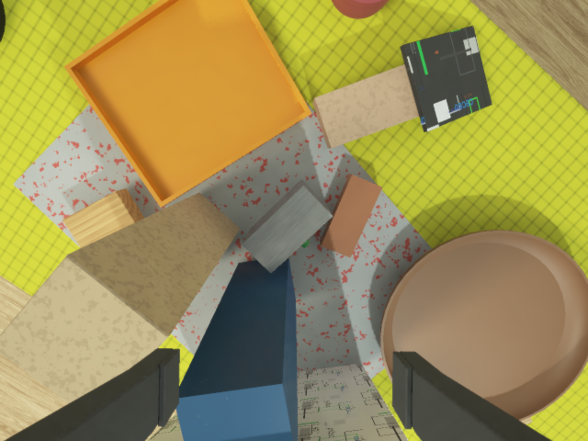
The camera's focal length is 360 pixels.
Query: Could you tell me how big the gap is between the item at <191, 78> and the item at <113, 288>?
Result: about 7 mm
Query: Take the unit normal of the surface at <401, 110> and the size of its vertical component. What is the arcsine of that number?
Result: about 90°
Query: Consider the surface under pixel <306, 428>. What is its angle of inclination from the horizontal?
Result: about 68°
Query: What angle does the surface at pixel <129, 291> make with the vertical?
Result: about 0°
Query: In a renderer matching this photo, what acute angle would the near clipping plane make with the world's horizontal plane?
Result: about 11°
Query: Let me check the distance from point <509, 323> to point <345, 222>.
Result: about 214 mm
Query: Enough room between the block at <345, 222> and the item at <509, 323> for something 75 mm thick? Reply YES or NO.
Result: NO
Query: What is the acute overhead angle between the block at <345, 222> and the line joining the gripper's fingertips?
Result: about 69°
